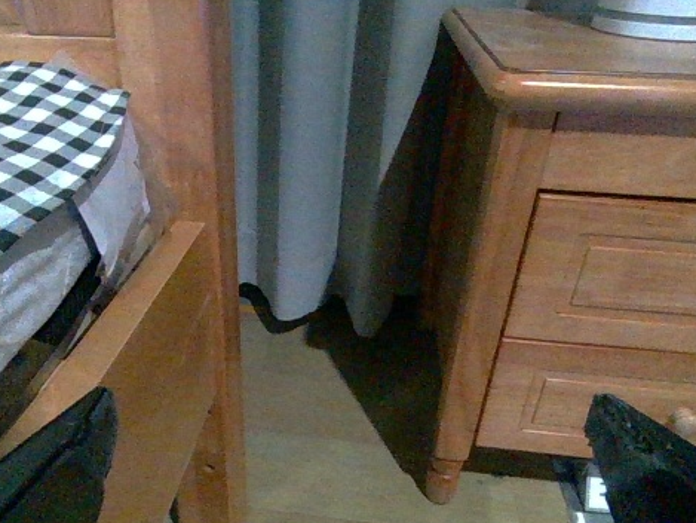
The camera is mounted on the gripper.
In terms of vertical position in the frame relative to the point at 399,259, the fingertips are further down.
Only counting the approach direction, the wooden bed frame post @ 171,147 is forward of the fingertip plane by 306mm.
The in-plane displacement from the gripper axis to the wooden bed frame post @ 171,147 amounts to 90mm left and 45mm down.
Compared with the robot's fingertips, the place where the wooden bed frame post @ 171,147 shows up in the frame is higher.
